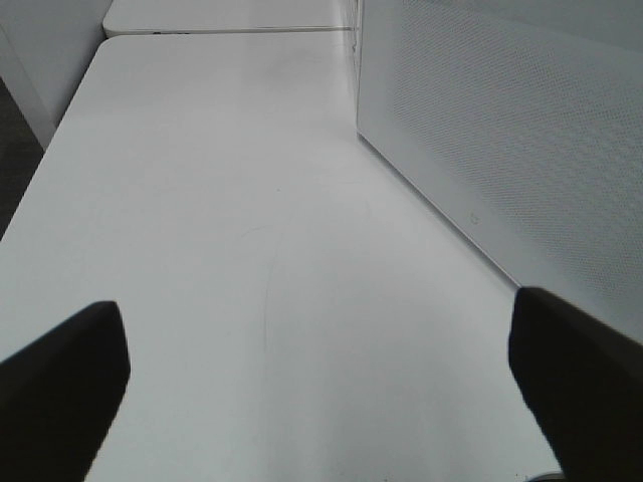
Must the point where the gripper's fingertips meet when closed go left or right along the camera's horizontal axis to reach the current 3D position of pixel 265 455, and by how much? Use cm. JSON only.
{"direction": "left", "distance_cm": 3.6}

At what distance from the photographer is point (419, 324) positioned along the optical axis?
1.302 feet

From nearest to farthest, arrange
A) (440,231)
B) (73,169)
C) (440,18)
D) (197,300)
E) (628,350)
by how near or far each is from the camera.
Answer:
(628,350) < (440,18) < (197,300) < (440,231) < (73,169)

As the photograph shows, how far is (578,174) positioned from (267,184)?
28.9cm

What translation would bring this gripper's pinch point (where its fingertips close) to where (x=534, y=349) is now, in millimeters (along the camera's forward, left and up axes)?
(-10, -48, 3)

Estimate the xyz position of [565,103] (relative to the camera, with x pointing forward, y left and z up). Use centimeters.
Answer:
(29.4, -14.4, 6.8)

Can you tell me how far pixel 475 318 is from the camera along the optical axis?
1.310ft

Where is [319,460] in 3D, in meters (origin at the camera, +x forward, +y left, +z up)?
(0.334, 0.000, -0.161)

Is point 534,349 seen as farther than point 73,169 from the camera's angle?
No

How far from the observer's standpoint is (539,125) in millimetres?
318

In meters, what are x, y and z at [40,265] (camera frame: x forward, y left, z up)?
(0.444, 0.247, -0.041)

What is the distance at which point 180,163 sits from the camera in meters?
0.528

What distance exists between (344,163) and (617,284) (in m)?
0.281

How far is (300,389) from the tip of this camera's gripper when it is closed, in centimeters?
26.2

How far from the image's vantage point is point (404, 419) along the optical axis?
349mm

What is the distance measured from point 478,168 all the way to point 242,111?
0.993ft

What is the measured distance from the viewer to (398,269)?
432mm

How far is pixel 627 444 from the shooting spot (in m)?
0.081

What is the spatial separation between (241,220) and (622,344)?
1.327 feet

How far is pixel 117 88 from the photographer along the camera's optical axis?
620 millimetres

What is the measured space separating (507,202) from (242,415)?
24.9 centimetres

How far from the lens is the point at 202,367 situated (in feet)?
1.241

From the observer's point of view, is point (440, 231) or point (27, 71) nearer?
point (440, 231)

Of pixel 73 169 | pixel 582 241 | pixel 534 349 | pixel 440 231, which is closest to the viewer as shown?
pixel 534 349

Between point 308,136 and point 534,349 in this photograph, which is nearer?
point 534,349

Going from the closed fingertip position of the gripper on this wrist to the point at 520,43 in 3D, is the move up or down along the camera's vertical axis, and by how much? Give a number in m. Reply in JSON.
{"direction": "up", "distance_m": 0.138}

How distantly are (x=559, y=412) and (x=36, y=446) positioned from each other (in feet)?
0.325
